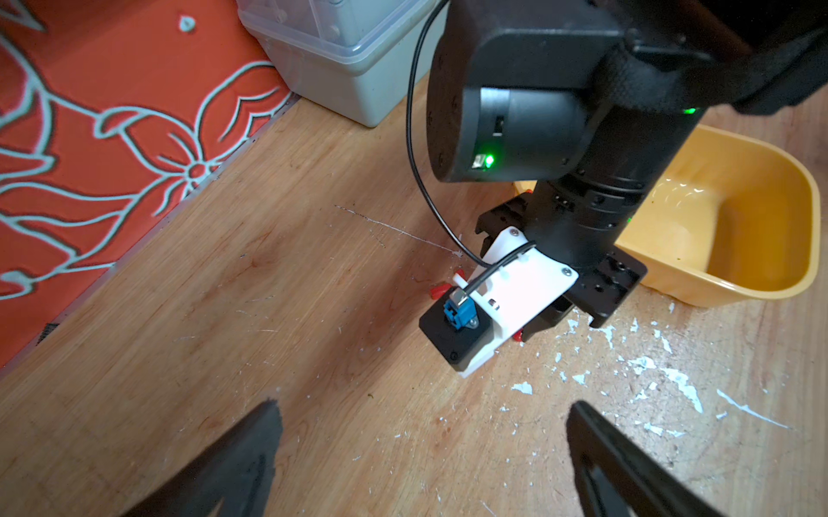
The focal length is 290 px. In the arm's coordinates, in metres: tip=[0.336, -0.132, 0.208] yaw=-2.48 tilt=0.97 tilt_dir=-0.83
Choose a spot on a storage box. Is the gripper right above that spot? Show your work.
Storage box: pixel (337, 47)
Where the gripper would land: (442, 416)
Gap right in the picture ≈ -0.097 m
Gap up in the picture ≈ 0.342 m
Picture right, in the arm's axes = (cos(yaw), sin(yaw)) = (cos(-2.48), sin(-2.48)) = (-0.789, -0.614)
Picture up, in the arm's axes = (-sin(yaw), cos(yaw)) = (0.614, -0.789)
Move = gap right · picture right + gap up · picture up = -0.097 · (-0.789, -0.614) + 0.342 · (0.614, -0.789) = (0.287, -0.210) m
New position = tip + move = (0.336, -0.132) + (0.287, -0.210) = (0.623, -0.342) m
Distance to move = √(0.287² + (-0.210)²) = 0.356 m
Lined up (within 0.02 m)? 0.356 ≥ 0.02, so no
